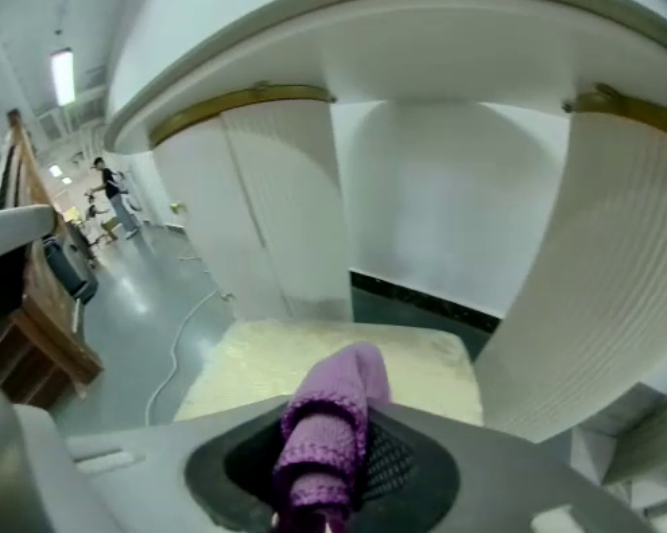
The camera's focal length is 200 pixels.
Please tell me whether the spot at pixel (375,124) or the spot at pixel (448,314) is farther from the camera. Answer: That's the spot at pixel (448,314).
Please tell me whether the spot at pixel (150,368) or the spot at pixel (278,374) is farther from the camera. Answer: That's the spot at pixel (150,368).
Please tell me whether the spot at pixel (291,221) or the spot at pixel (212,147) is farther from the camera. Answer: That's the spot at pixel (291,221).
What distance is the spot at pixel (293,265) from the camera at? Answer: It's 40.8 cm away.
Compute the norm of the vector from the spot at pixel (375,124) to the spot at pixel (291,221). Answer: Somewhere around 45.3 cm.
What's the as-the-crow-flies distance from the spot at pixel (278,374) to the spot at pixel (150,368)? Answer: About 94.1 cm.
